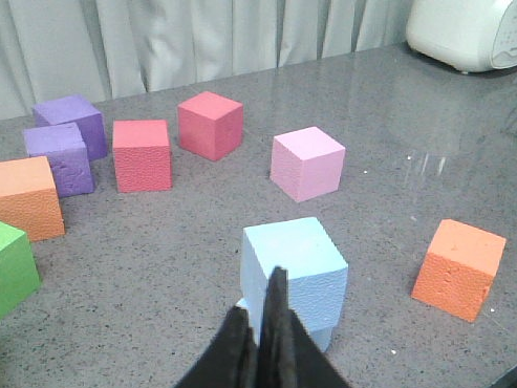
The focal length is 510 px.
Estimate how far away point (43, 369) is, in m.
0.403
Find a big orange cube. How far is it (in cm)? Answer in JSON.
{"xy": [460, 264], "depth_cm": 44.7}
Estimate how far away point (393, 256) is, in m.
0.541
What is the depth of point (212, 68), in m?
0.865
